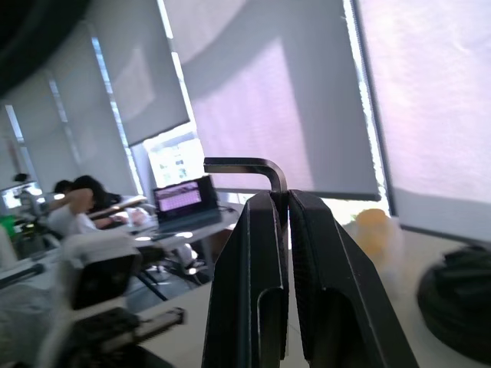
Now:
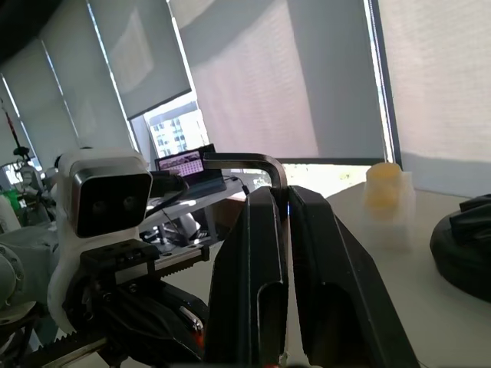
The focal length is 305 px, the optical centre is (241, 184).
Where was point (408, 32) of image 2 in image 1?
[394, 76]
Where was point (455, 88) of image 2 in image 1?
[441, 130]
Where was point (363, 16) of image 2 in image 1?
[352, 59]
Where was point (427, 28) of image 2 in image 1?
[412, 73]
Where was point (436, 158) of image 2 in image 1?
[427, 196]
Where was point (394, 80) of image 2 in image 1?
[383, 119]
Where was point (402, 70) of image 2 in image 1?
[390, 111]
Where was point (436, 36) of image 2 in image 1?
[421, 81]
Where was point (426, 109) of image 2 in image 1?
[414, 148]
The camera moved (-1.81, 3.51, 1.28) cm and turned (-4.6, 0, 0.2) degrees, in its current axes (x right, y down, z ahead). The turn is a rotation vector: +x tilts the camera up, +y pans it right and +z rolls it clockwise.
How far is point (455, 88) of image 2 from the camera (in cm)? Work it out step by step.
Match in image 1: (441, 130)
Lens distortion: small
Without the rotation = (441, 130) rotated by (4.6, 0, -0.2) degrees = (444, 104)
Shift in y = 104 - 88 = 16 px
Pixels from centre = 104 - 184 = -80 px
Depth = (focal length * move down - pixels from centre * move ahead) / shift = (305 * 3.51 - (-80) * 1.28) / 16 = (1070.55 - (-102.4)) / 16 = 1172.95 / 16 = 73.3 cm
